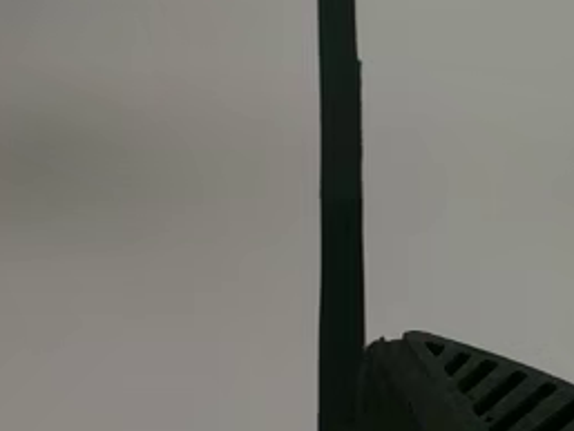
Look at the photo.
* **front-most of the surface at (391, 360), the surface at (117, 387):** The surface at (391, 360).
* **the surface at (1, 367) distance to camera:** 36 centimeters.
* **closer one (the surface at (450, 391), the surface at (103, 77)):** The surface at (450, 391).
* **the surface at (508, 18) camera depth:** 46 centimeters.
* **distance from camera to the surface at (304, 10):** 45 centimeters.
